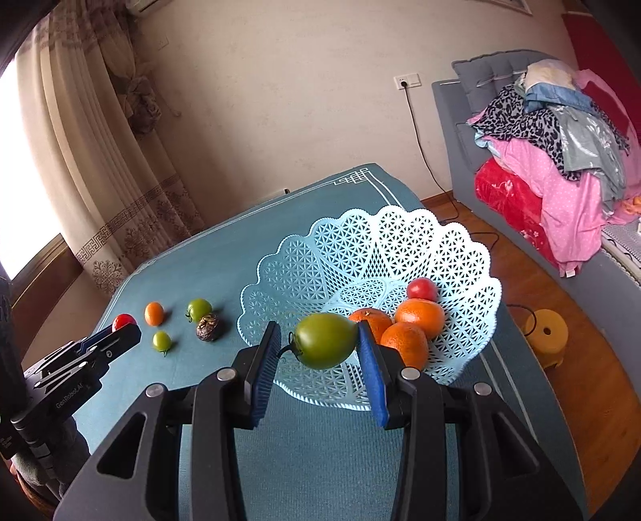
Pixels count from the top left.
<question>Would the small red tomato seen at x=421, y=288 need a longer hook than the green tomato seen at x=323, y=340 to pull it in to the camera?
[1] yes
[2] no</question>
<answer>1</answer>
<question>If this photo were flipped top-to-bottom, would the green tomato seen at x=323, y=340 be to the right or left of the small red tomato seen at x=421, y=288?
[1] right
[2] left</question>
<answer>2</answer>
<question>If something is placed just left of the green tomato seen at x=323, y=340 in the picture, is it on the side of the green tomato seen at x=323, y=340 that faces the small red tomato seen at x=421, y=288?
[1] yes
[2] no</question>
<answer>2</answer>
